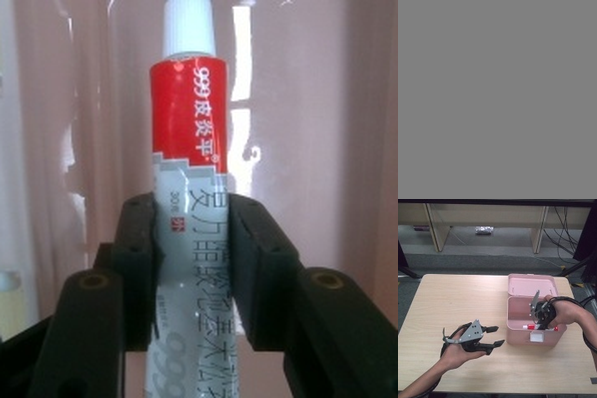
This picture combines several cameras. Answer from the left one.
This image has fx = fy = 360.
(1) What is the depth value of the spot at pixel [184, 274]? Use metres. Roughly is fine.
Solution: Depth: 0.08 m.
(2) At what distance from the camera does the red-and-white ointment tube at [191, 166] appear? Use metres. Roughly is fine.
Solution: Maybe 0.08 m.
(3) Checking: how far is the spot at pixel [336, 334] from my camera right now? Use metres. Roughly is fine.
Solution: Maybe 0.05 m.
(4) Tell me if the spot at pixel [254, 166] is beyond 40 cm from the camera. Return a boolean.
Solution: False
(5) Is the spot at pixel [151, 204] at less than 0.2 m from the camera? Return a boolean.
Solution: True
